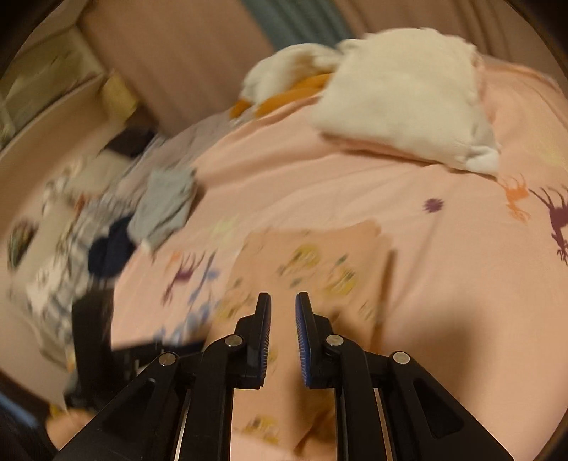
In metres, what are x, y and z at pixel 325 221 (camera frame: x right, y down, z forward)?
(0.054, -0.029, 0.278)

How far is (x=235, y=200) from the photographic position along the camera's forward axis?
45.7 centimetres

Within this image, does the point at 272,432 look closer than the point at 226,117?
Yes

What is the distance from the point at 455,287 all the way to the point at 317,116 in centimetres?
31.1

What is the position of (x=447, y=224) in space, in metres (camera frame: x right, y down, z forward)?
(0.169, -0.020, 0.180)

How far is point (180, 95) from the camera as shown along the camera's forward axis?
1.062 m

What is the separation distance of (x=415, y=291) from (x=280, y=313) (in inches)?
4.86

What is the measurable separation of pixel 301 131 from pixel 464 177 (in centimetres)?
30.6

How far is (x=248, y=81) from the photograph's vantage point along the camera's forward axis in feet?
2.052

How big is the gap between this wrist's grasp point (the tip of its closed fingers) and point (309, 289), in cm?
7.0

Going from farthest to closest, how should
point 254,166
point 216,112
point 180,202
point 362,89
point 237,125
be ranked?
point 216,112 → point 237,125 → point 180,202 → point 254,166 → point 362,89

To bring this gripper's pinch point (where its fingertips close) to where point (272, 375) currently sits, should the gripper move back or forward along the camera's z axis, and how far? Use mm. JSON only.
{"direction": "forward", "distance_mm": 28}

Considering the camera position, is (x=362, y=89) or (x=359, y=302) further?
(x=362, y=89)

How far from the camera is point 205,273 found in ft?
1.129

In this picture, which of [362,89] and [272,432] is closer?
[272,432]

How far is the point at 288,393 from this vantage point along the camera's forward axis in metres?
0.143

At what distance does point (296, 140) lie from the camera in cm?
39.1

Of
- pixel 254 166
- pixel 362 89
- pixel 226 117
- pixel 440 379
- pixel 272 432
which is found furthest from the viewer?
pixel 226 117

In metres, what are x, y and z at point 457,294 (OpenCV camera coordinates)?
(0.146, 0.043, 0.139)

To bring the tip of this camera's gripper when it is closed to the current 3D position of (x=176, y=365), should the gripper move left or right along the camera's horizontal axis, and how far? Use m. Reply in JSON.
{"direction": "left", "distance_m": 0.039}

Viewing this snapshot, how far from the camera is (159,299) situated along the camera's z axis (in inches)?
14.62

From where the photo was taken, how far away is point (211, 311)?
11.02 inches

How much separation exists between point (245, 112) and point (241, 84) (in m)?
0.361

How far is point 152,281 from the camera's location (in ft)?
1.432

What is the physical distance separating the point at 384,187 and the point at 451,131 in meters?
0.122

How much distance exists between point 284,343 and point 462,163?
0.287 meters

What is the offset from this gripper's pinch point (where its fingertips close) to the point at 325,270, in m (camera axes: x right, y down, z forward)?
(0.037, -0.011, 0.071)
